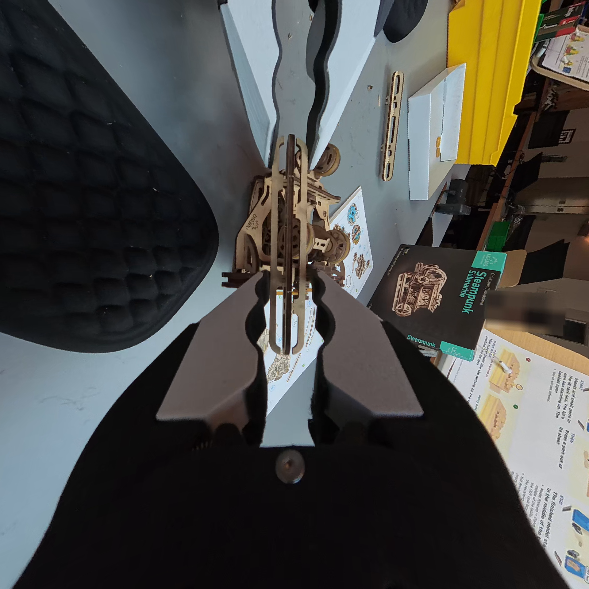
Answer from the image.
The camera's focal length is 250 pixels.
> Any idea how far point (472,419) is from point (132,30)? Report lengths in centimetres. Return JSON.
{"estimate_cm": 23.1}
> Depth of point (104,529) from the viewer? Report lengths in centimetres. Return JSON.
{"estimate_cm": 4.2}
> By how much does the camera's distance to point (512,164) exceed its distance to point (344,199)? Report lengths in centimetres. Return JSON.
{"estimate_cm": 173.9}
